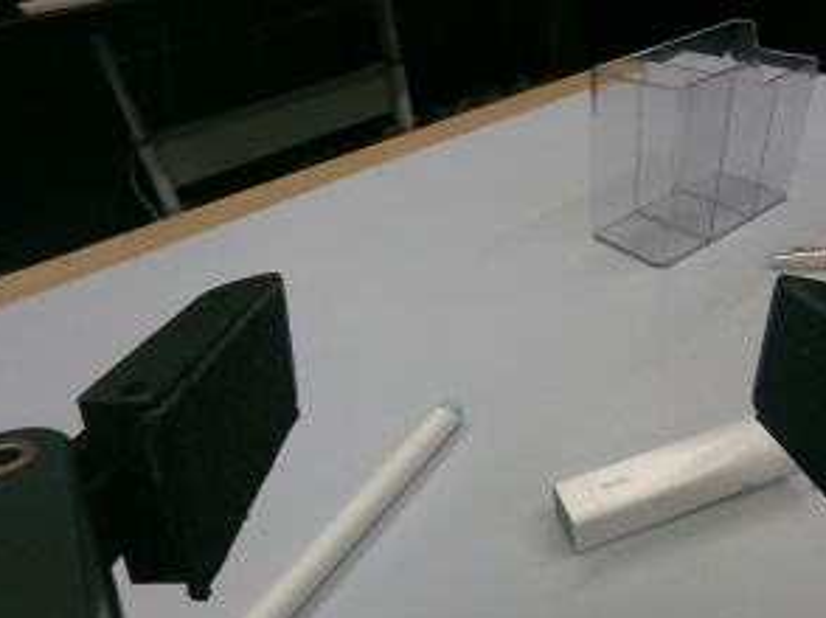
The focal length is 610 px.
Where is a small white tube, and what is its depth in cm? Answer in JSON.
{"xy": [709, 467], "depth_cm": 21.6}
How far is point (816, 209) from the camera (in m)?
0.388
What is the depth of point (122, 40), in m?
1.606
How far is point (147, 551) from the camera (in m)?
0.073
